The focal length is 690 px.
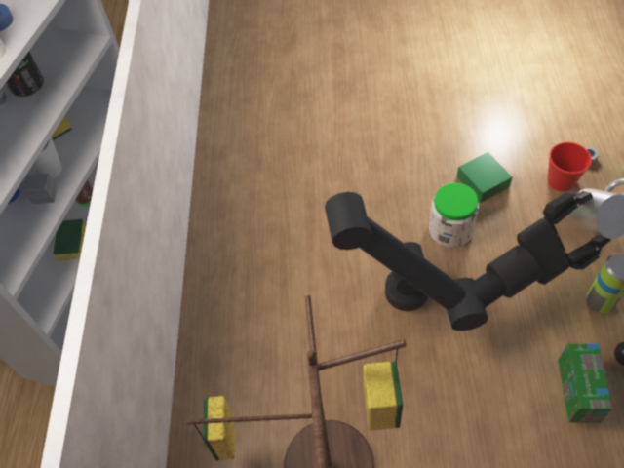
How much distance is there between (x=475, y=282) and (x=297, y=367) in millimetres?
355

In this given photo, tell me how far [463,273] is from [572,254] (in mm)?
215

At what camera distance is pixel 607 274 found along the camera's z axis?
1.189 meters

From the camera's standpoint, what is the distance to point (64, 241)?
1689 mm

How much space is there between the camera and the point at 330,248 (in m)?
1.401

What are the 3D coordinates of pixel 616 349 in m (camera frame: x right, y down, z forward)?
(0.533, 0.202, 1.213)

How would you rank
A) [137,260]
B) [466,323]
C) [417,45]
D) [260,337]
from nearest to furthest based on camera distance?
1. [137,260]
2. [466,323]
3. [260,337]
4. [417,45]

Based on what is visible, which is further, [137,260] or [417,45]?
[417,45]

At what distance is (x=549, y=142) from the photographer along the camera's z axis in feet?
4.966

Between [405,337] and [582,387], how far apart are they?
12.35 inches

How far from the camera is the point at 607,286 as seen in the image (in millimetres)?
1207

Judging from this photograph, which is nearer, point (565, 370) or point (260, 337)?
point (565, 370)

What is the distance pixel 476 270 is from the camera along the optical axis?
53.19 inches

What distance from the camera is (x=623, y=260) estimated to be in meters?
1.190

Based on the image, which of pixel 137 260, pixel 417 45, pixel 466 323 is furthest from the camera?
pixel 417 45

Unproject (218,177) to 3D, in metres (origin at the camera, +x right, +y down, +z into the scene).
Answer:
(-0.204, -0.123, 1.519)

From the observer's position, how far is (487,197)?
143.6 cm

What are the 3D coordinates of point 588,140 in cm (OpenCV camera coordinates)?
(60.2, -20.3, 151.0)

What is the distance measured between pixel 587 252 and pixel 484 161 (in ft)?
1.088

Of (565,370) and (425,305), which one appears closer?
(565,370)

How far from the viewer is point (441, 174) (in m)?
1.486

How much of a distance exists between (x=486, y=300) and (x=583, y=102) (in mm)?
666

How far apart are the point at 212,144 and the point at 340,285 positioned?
0.469 meters
